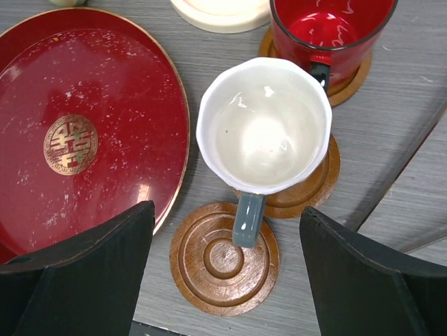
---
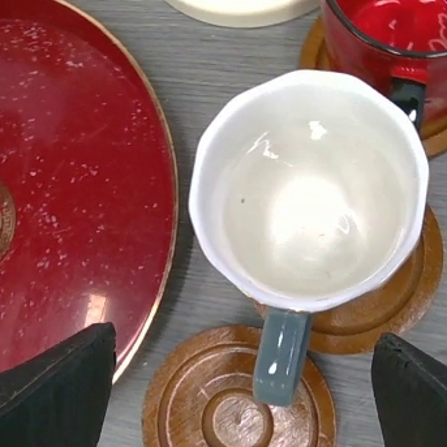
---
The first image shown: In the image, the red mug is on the right.
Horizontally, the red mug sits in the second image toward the right.
